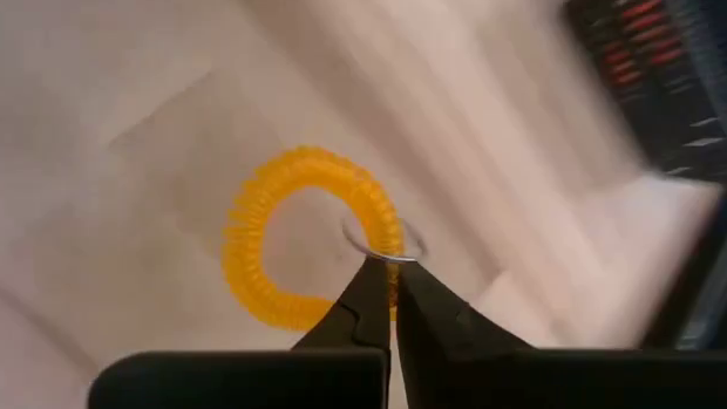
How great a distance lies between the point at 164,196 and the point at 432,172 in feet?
0.359

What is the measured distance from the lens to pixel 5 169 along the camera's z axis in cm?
10.8

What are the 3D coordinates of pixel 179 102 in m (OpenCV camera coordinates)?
(-0.063, -0.035, 0.129)

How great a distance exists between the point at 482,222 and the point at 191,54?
0.471ft

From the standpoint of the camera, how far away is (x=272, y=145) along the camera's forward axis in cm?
14.2

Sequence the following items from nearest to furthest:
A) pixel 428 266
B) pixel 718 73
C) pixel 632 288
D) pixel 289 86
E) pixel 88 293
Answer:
pixel 88 293, pixel 289 86, pixel 428 266, pixel 718 73, pixel 632 288

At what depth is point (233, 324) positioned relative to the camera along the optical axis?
5.31 inches

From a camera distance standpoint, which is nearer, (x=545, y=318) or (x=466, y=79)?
(x=466, y=79)

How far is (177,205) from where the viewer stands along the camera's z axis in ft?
0.420

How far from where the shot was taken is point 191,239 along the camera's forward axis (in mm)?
130

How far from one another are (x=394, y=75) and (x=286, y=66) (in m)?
0.048

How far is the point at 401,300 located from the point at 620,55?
203 mm

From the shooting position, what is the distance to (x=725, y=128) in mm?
196

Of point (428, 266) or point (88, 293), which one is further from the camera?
point (428, 266)

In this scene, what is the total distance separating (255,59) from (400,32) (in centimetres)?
6.7

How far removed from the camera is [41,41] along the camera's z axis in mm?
112

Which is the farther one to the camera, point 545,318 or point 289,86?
point 545,318

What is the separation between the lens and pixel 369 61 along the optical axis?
0.161 m

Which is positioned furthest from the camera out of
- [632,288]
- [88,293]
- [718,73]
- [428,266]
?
[632,288]

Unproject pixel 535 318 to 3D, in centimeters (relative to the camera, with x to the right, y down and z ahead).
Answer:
(9.1, 6.0, 20.1)

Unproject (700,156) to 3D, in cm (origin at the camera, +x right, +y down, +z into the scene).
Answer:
(19.0, -2.7, 21.5)

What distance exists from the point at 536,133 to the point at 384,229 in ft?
0.454

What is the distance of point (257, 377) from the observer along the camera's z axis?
0.035 m
